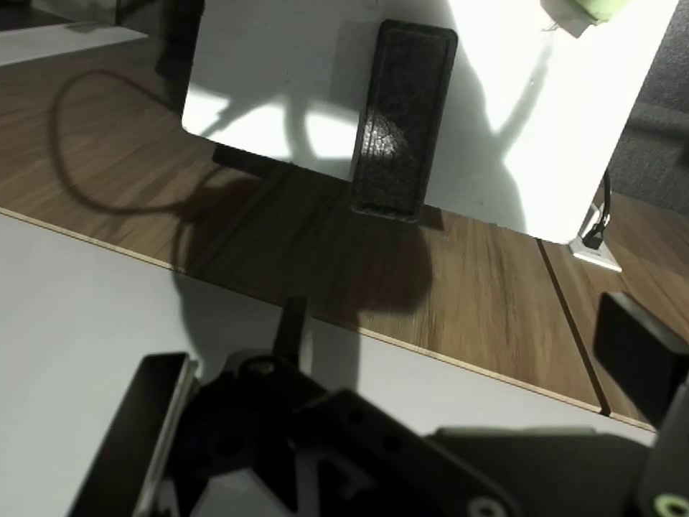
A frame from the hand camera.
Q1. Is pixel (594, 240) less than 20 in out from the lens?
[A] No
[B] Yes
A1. A

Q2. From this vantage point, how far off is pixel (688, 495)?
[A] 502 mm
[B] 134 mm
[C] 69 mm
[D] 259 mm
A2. C

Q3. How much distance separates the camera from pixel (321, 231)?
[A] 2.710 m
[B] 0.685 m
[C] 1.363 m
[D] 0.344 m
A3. B

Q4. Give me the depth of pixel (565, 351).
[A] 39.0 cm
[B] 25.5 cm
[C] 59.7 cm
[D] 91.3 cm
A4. C

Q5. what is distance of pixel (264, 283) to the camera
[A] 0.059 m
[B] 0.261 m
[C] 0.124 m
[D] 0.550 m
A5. D

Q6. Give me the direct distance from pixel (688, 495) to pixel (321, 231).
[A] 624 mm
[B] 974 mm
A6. A

